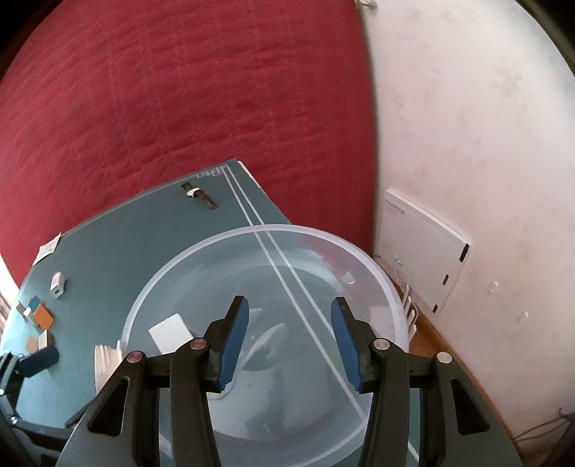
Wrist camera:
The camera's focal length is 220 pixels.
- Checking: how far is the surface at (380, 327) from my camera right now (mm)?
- About 144 mm
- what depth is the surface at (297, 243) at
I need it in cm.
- About 23.6 cm
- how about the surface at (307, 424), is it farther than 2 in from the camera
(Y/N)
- Y
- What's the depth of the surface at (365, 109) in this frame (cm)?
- About 63.9 cm
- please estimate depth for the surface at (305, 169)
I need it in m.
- About 0.685 m
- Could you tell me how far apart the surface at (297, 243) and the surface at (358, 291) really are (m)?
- About 0.085 m
